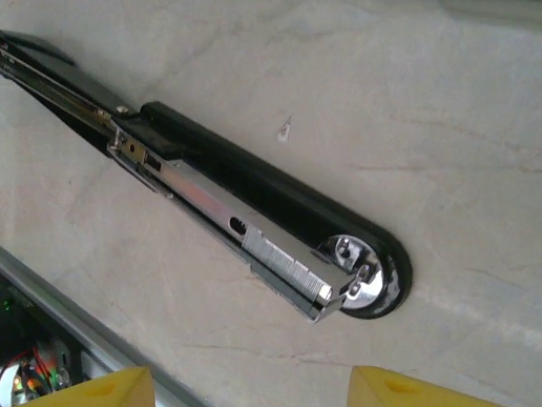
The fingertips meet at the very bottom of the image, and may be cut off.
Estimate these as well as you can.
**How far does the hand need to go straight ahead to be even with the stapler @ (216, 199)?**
9 cm.

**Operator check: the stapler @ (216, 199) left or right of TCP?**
Left.

